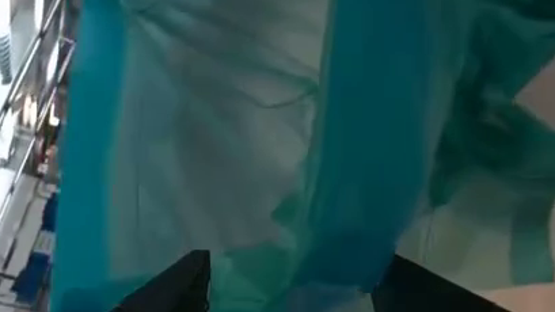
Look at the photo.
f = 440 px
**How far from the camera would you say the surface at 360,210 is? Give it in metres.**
Its depth is about 0.088 m.

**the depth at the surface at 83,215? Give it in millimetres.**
The surface at 83,215 sits about 193 mm away.

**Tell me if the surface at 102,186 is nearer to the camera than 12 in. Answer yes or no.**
yes

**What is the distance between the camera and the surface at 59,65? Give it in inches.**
Its depth is about 186.0 in.

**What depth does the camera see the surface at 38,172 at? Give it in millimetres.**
About 4344 mm from the camera.

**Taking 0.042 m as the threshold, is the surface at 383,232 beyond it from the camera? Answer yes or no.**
yes

